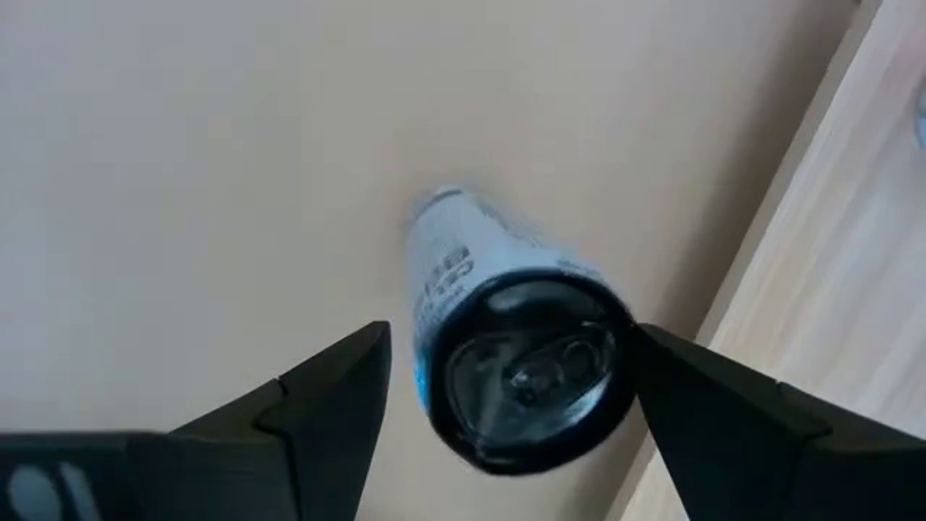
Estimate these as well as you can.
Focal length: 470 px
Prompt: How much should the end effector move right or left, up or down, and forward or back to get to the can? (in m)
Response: Right by 0.001 meters, then up by 0.011 meters, then back by 0.008 meters

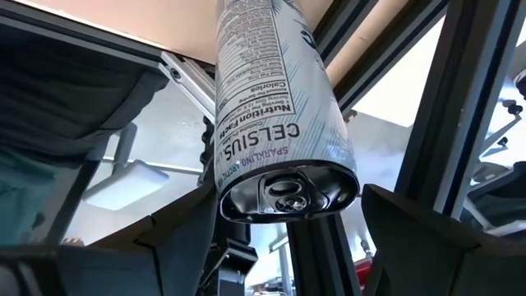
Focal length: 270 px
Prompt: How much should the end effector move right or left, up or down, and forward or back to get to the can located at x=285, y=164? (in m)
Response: Left by 0.004 meters, then up by 0.019 meters, then back by 0.012 meters

